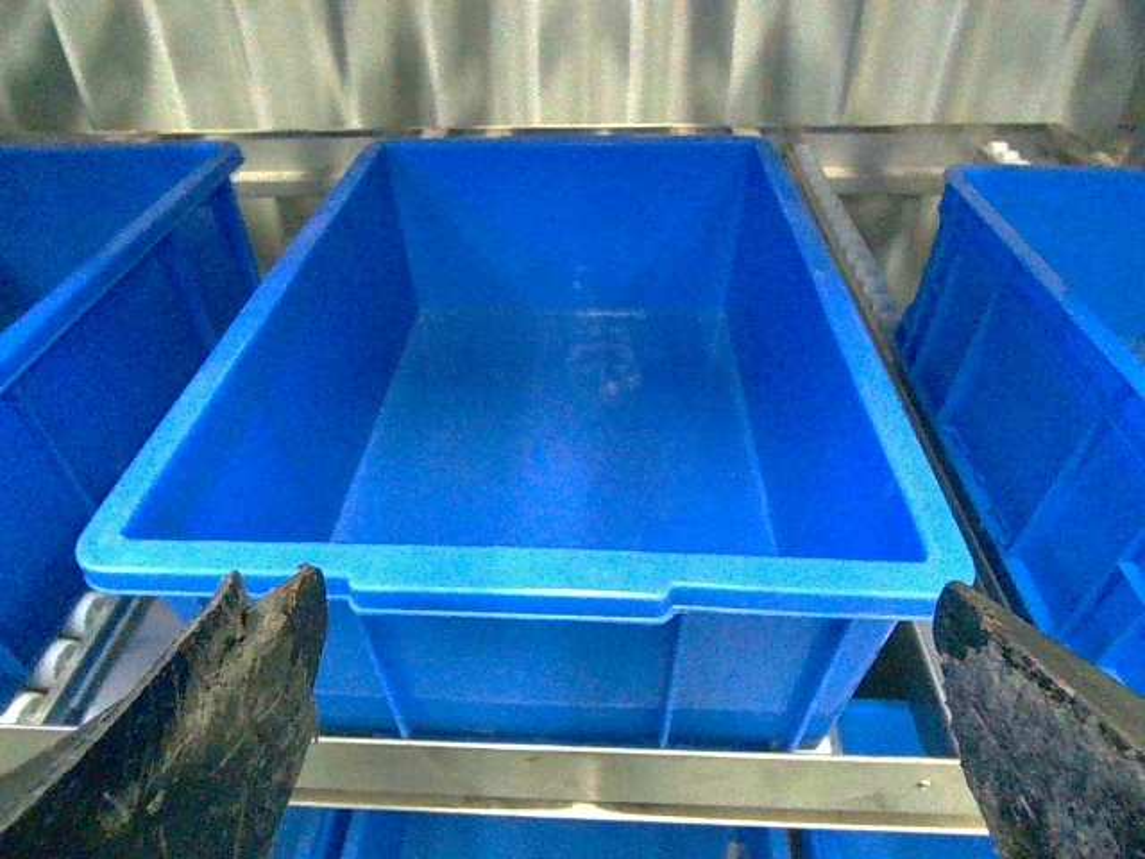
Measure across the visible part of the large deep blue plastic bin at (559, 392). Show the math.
Physical size: about 34.2 cm
Opposite edges: (164, 424), (918, 448)
Size in the image = sqrt((918 - 164)^2 + (448 - 424)^2) = 754 px
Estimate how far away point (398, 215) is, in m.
0.670
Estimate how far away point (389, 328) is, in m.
0.638
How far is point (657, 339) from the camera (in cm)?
68.5
